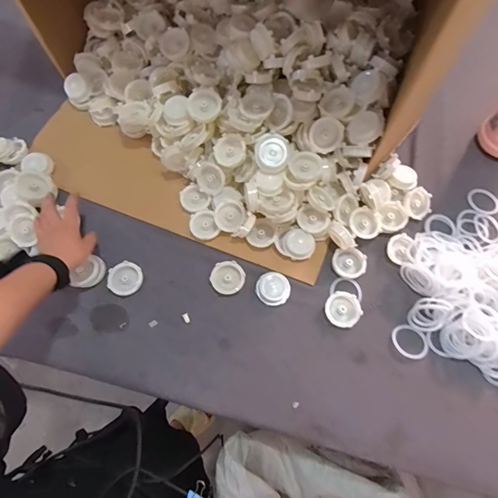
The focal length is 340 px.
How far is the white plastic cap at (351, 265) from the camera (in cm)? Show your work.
Edges: (331, 263), (367, 263)
True size ≈ 6.5 cm
Size in the image = 367 - 331 = 36 px
Depth = focal length * true size / size in the image = 340 * 6.5 / 36 = 61.4 cm
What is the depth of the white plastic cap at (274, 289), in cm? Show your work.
Edges: (254, 289), (291, 289)
True size ≈ 6.2 cm
Size in the image = 291 - 254 = 37 px
Depth = focal length * true size / size in the image = 340 * 6.2 / 37 = 57.0 cm
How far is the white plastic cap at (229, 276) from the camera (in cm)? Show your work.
Edges: (209, 278), (245, 278)
True size ≈ 6.5 cm
Size in the image = 245 - 209 = 36 px
Depth = focal length * true size / size in the image = 340 * 6.5 / 36 = 61.4 cm
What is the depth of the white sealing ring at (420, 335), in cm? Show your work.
Edges: (392, 342), (428, 342)
True size ≈ 6.0 cm
Size in the image = 428 - 392 = 36 px
Depth = focal length * true size / size in the image = 340 * 6.0 / 36 = 56.7 cm
